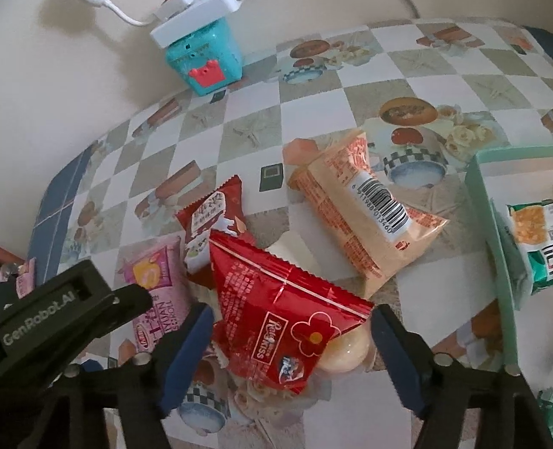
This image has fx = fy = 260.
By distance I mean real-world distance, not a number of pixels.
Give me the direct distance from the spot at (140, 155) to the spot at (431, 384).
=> ~37.7 cm
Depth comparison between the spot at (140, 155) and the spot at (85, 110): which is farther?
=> The spot at (85, 110), by depth.
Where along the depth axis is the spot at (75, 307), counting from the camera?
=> 7.7 cm from the camera.
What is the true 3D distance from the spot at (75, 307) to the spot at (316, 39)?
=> approx 37.9 cm
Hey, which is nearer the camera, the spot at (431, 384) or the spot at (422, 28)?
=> The spot at (431, 384) is nearer.
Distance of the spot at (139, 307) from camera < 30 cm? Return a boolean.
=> True
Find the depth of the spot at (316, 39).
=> 29.0 cm.
